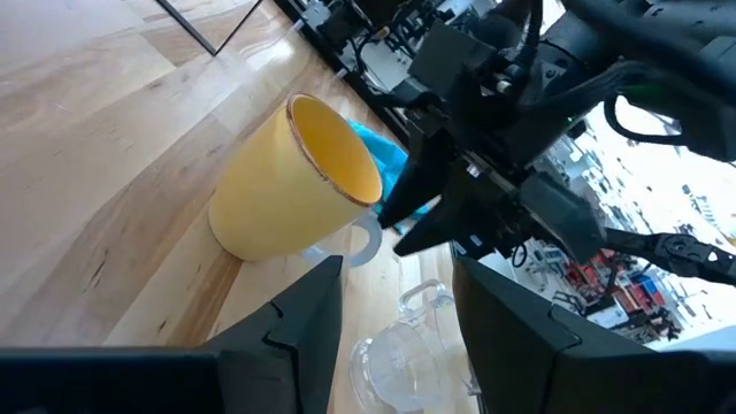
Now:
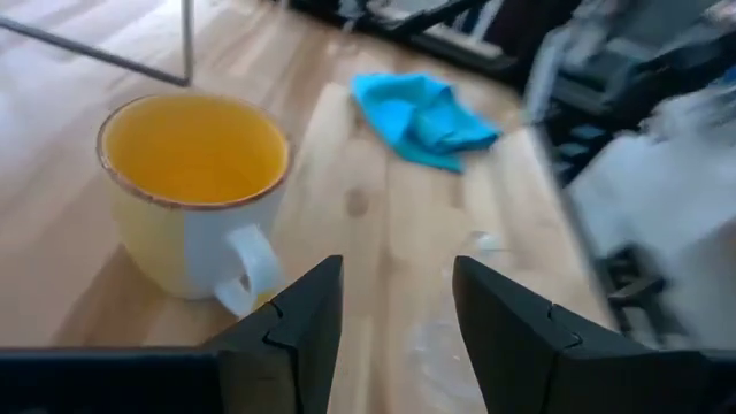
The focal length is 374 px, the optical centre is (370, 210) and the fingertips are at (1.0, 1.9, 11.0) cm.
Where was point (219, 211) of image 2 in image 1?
[332, 187]
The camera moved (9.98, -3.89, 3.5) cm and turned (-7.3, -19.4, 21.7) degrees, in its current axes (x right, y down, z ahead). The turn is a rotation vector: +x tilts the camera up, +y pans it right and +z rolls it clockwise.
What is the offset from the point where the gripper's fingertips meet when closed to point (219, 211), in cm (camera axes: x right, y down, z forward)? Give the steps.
In image 1: (332, 187)
Lens distortion: small
With the camera's turn undone = (332, 187) rotated by (7.3, 19.4, -21.7) degrees = (442, 130)
Shift in x = 442 − 219 = 223 px
Pixels from centre = 442 − 370 = 72 px
Depth = (focal length × move right − pixels from centre × move ahead) ÷ shift = (374 × 9.98 − 72 × 3.5) ÷ 223 = (3732.52 − 252) ÷ 223 = 3480.52 ÷ 223 = 15.6 cm
Right of the camera = (x − centre x) × depth ÷ focal length = (219 − 370) × 15.6 ÷ 374 = -6.3 cm
Down from the camera = (y − centre y) × depth ÷ focal length = (211 − 210) × 15.6 ÷ 374 = 0.0 cm
Offset = (right, down, depth) − fingertips = (-6.3, 0.0, 15.6) − (1.0, 1.9, 11.0) = (-7.3, -1.9, 4.6) cm
Between the fingers? no
